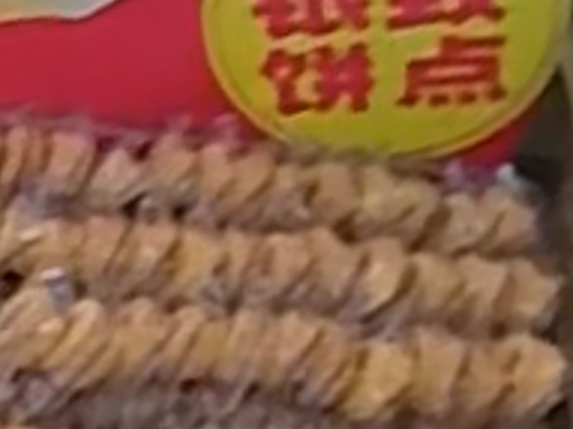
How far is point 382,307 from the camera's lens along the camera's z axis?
2.482 ft

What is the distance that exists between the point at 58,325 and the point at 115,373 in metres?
0.029

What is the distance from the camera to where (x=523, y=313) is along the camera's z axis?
0.766m

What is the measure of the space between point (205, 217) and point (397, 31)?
0.406ft

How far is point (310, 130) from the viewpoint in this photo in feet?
2.829

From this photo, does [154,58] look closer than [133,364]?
No

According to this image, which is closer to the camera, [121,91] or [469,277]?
[469,277]

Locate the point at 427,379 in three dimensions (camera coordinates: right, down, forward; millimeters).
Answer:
(55, 65, 718)

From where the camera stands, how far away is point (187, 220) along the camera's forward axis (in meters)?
0.782

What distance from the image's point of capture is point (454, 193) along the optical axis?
0.833 meters

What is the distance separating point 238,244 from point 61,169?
3.87 inches

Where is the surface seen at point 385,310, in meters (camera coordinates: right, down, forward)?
(0.041, 0.040, 0.756)

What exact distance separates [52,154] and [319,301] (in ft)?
0.490

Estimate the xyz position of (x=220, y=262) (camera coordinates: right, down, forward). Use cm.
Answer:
(-2.7, 2.0, 75.3)

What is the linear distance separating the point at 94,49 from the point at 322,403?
21.2 cm

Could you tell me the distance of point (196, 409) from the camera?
719mm

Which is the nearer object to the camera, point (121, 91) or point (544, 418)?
point (544, 418)

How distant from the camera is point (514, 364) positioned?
2.407 feet

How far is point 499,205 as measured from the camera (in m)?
0.819

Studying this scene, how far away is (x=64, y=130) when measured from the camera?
2.717 feet

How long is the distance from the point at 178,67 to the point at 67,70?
0.052m
